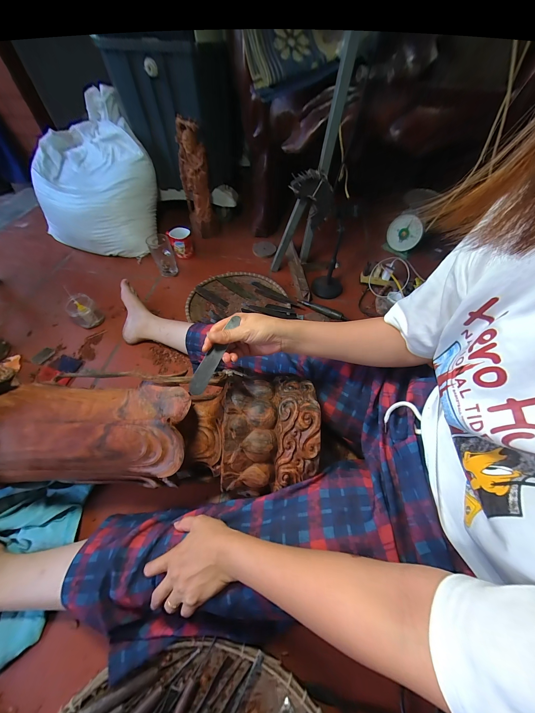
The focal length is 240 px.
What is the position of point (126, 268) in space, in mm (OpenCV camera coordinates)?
(-539, -338, 917)

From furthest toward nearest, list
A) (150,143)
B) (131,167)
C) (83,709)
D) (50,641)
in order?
(150,143), (131,167), (50,641), (83,709)

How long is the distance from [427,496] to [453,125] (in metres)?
0.934

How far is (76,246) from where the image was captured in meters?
0.962

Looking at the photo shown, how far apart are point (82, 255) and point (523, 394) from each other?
131.3 centimetres

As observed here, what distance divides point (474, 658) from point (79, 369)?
0.865 meters

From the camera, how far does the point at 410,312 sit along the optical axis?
0.324m

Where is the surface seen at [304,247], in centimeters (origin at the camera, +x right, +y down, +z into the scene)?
(13.8, -40.1, 88.2)

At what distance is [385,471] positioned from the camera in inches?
14.24

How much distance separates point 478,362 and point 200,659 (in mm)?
582

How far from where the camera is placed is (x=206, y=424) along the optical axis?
41.7cm

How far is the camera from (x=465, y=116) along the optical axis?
0.640 metres

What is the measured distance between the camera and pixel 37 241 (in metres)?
1.002

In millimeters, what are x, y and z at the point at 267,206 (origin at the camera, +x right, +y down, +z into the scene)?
(2, -701, 1117)

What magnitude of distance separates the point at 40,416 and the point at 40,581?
263 mm

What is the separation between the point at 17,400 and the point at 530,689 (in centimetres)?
61.5

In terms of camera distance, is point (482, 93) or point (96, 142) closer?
point (482, 93)

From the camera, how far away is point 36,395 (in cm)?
40.5

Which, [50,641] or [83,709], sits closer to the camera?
[83,709]

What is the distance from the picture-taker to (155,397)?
401 millimetres

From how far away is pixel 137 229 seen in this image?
91.5 centimetres

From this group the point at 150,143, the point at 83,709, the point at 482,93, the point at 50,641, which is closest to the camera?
the point at 83,709

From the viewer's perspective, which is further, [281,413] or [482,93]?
[482,93]
